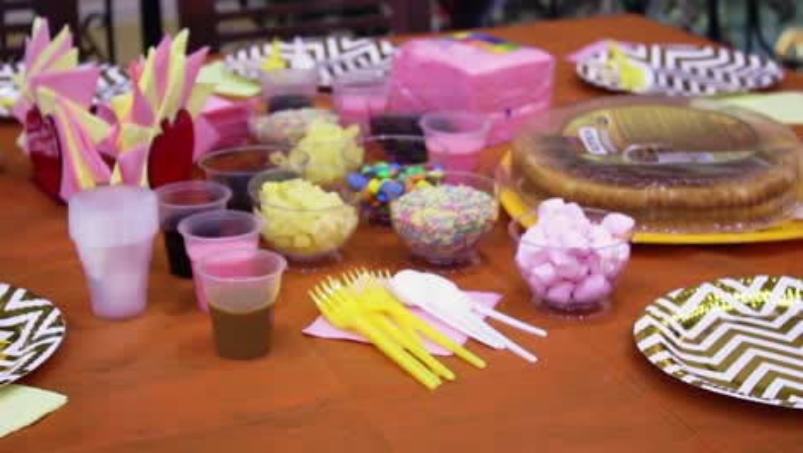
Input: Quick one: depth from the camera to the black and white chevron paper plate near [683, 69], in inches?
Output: 77.2
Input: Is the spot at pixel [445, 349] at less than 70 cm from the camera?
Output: No
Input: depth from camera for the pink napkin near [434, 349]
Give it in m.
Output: 1.284
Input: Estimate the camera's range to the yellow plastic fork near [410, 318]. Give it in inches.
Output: 51.4
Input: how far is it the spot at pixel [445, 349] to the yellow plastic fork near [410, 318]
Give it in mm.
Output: 39
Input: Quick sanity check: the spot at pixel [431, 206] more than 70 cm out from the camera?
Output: Yes
